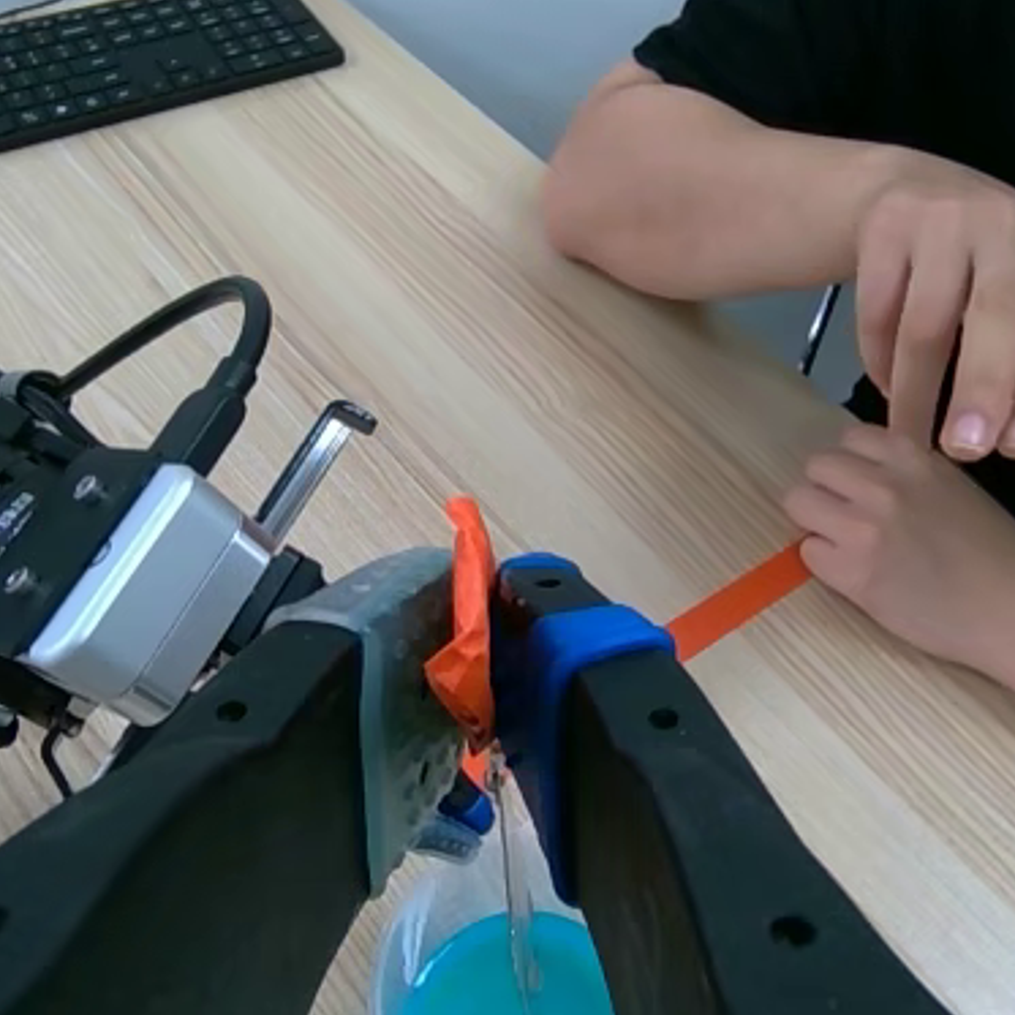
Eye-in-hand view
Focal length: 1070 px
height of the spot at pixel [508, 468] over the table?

It's 0.0 cm up.

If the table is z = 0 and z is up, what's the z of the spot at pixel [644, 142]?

Its height is 10.1 cm.

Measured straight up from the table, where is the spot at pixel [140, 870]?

It's 32.6 cm up.

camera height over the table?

It's 39.5 cm up.

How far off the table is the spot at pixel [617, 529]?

Its height is 0.0 cm.

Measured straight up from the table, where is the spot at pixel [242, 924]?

It's 31.0 cm up.

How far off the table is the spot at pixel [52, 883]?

Its height is 32.7 cm.

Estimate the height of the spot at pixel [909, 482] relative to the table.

Its height is 5.7 cm.

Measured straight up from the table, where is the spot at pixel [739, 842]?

Its height is 32.6 cm.

